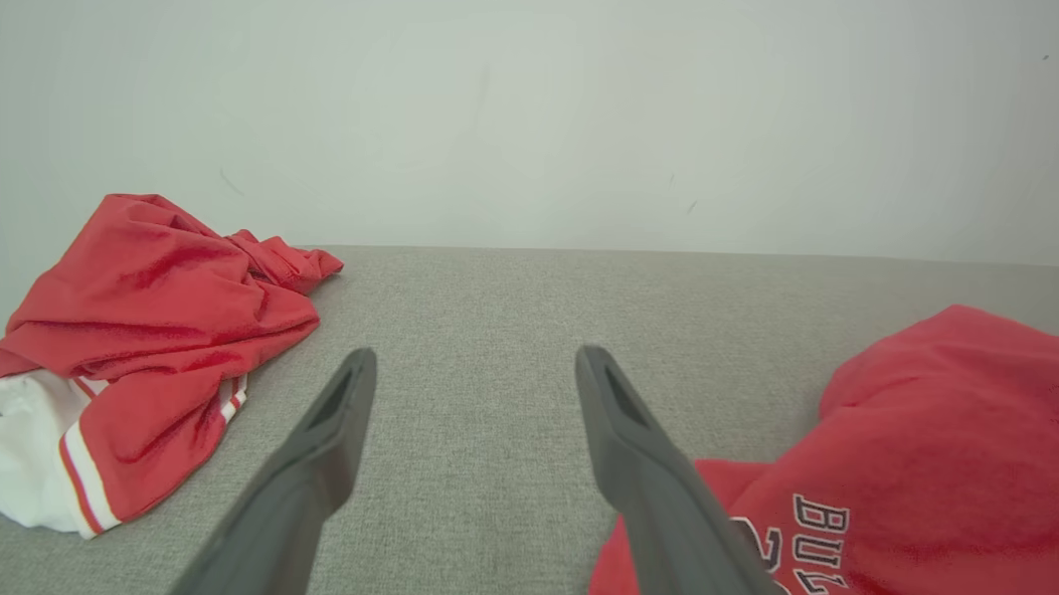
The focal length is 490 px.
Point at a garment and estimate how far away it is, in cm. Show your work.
Position in the image: (168, 304)
Opposite edges: (4, 513), (231, 236)
Span in pixels = sqrt((231 - 4)^2 + (513 - 236)^2) = 358 px
Real span ≈ 19.4 cm
Distance = focal length * real span / span in pixels = 490 * 19.4 / 358 = 26.6 cm
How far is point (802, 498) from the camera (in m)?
0.18
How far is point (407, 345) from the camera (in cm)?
31.3
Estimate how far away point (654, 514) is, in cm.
7.4
